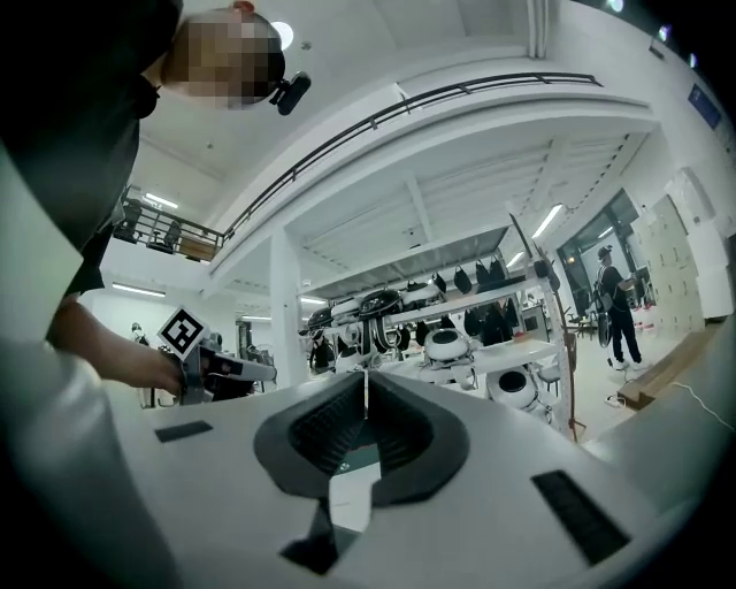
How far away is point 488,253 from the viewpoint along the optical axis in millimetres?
1387

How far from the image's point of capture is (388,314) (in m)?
1.171

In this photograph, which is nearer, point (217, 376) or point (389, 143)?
point (217, 376)

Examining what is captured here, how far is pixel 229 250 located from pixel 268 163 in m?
2.220

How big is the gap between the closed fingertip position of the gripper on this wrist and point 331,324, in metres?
1.308

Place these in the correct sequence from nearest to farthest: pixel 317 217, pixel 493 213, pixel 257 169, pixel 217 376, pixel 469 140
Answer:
pixel 217 376
pixel 469 140
pixel 317 217
pixel 493 213
pixel 257 169

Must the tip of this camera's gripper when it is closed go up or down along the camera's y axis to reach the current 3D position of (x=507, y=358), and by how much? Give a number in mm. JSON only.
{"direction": "down", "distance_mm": 345}

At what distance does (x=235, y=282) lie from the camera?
327.0 centimetres

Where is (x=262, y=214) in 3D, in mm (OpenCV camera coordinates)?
(-1295, -935, 1839)

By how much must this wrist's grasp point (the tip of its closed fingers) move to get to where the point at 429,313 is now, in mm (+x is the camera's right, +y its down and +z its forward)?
(381, 85, 936)

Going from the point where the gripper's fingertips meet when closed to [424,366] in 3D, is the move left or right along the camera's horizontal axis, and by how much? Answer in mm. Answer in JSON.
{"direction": "right", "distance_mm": 390}

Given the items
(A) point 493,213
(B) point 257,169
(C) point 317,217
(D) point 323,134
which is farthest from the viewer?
(B) point 257,169

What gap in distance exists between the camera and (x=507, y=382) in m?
0.862

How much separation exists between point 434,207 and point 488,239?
133.4 centimetres

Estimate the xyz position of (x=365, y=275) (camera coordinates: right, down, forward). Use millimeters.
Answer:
(-32, -129, 1423)

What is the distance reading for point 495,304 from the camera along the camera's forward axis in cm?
136.3

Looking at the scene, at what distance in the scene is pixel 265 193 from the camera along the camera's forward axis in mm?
2501

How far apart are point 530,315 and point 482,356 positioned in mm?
866

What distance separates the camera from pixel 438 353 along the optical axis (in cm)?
100.7

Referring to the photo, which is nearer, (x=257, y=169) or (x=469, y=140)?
(x=469, y=140)

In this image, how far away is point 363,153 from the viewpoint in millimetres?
1343

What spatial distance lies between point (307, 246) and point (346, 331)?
1939 mm

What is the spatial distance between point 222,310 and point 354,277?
434.6 centimetres

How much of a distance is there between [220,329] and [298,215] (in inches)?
155.17

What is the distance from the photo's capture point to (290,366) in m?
1.375

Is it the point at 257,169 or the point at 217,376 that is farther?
the point at 257,169

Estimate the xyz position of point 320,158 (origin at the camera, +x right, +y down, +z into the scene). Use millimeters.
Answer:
(-662, -1811, 1994)
